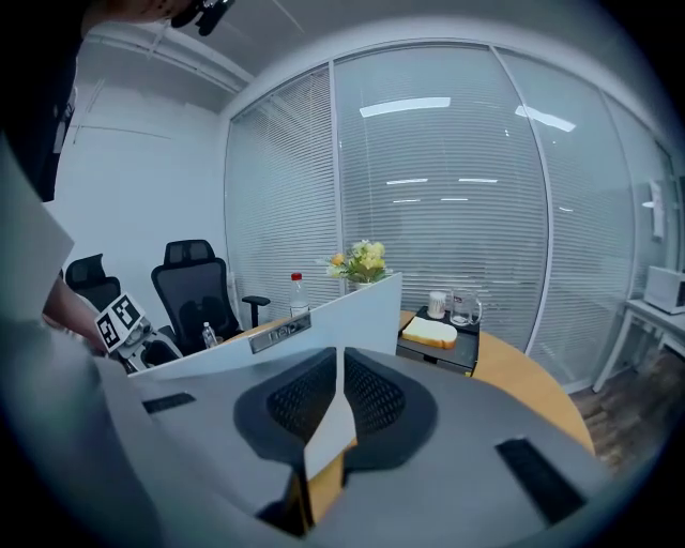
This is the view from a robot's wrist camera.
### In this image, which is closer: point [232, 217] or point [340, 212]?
Point [340, 212].

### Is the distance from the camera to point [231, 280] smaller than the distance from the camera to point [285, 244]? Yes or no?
No.

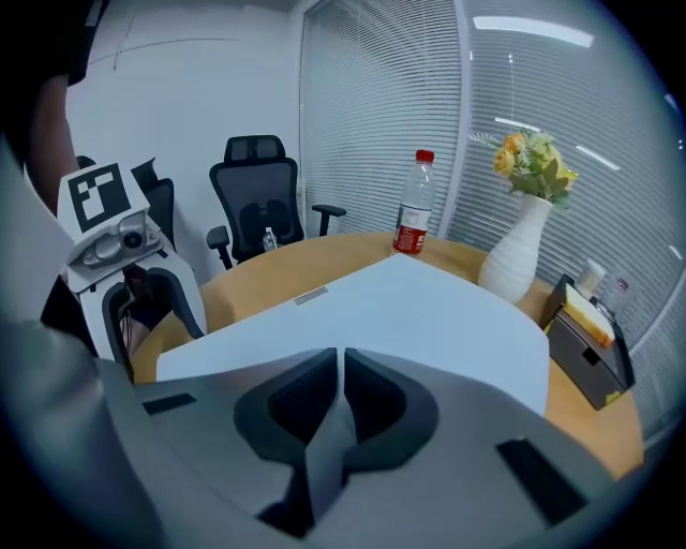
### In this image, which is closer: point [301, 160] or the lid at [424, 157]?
The lid at [424, 157].

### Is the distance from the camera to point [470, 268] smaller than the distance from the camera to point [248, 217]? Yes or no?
Yes.

